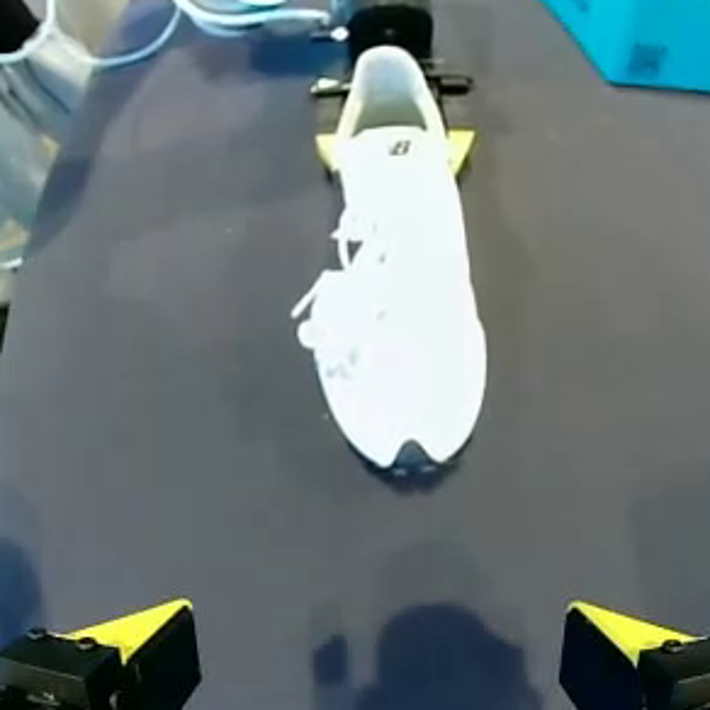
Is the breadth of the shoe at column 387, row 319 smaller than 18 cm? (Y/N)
Y
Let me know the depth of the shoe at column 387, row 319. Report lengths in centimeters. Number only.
27.6
